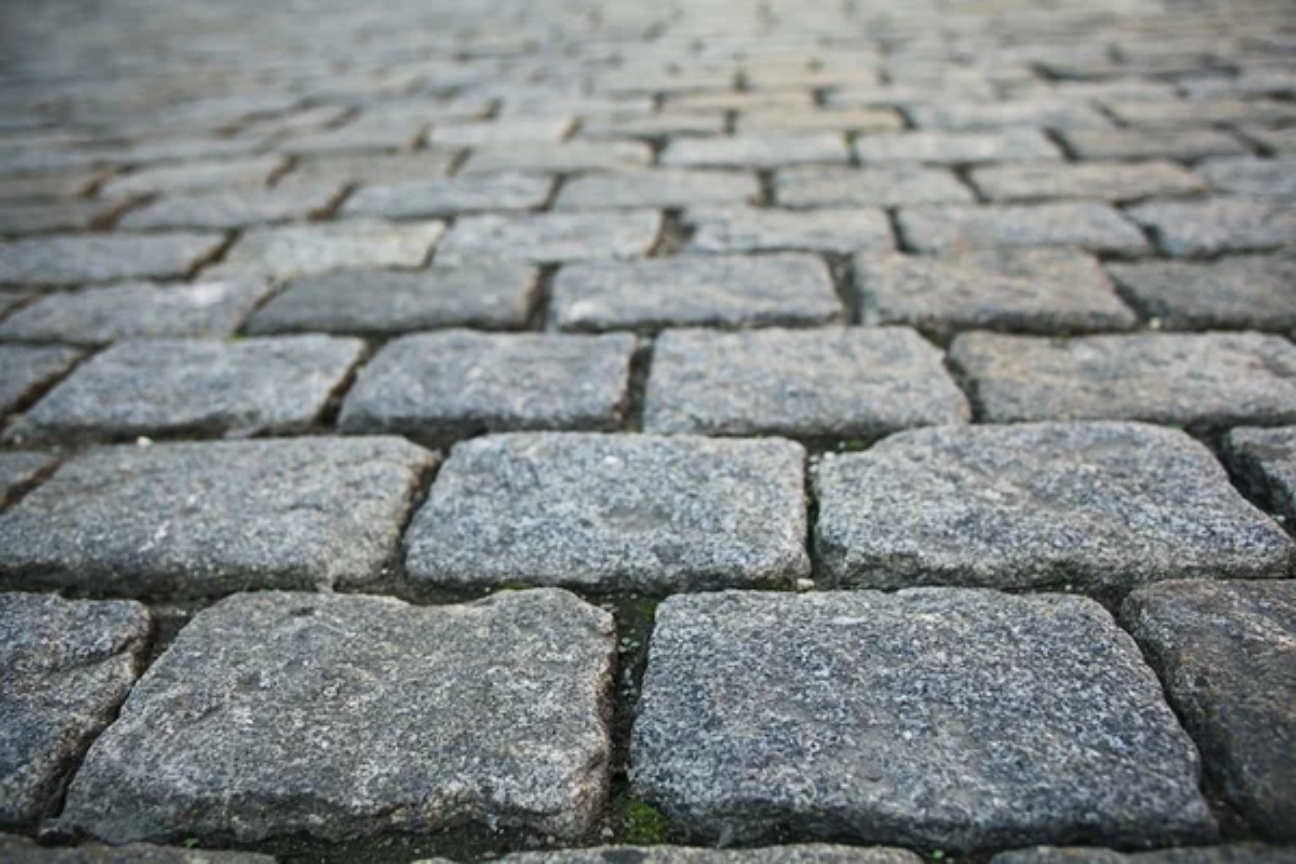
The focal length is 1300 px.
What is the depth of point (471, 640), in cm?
52.1
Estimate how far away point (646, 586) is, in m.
0.557
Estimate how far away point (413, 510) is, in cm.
62.2
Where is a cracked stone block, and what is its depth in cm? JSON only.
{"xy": [908, 722], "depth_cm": 46.9}
